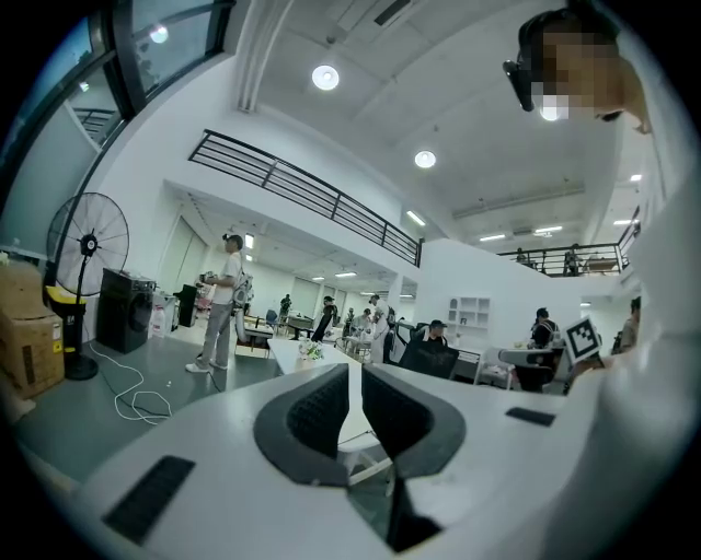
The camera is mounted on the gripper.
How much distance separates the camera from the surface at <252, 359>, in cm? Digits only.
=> 233.5
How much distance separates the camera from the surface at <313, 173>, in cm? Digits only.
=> 327.6
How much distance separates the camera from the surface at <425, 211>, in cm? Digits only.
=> 510.0
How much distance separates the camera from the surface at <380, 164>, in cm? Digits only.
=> 409.0
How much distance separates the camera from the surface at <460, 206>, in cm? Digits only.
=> 547.9
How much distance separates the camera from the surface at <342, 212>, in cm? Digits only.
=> 364.6
